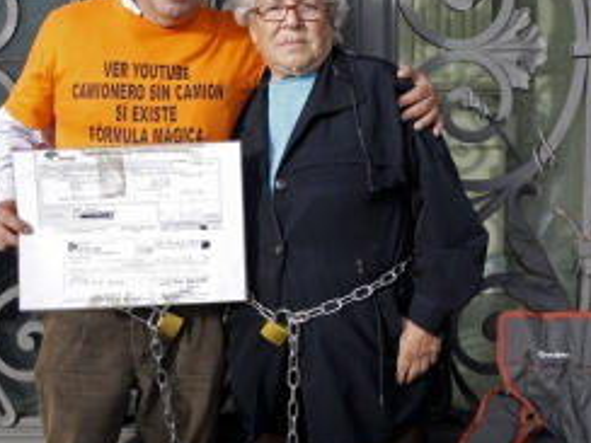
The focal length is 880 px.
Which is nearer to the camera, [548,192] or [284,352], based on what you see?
[284,352]

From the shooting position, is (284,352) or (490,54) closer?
(284,352)

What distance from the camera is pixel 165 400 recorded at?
278 centimetres

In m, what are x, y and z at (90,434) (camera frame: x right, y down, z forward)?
(-0.65, 0.67, 2.75)

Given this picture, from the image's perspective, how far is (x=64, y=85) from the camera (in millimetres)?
2586

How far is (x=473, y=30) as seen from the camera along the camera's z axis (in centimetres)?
324

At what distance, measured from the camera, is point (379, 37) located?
3121 millimetres

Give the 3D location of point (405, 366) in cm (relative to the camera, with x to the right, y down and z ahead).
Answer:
(32, 42, 256)

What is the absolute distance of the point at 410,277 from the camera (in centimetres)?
263

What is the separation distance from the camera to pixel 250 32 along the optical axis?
2614 mm

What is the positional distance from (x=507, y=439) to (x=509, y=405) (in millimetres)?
229

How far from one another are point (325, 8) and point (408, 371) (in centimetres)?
106

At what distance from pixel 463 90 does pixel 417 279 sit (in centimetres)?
95

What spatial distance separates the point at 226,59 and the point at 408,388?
1.11 meters

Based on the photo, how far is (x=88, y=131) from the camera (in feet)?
8.54

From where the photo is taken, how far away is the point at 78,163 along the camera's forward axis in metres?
2.53

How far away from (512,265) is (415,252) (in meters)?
0.94

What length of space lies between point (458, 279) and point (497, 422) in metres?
0.54

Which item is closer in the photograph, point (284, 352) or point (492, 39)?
point (284, 352)

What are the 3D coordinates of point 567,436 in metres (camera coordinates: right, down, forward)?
(0.86, 0.69, 2.83)

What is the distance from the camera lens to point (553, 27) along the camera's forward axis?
3.27 meters
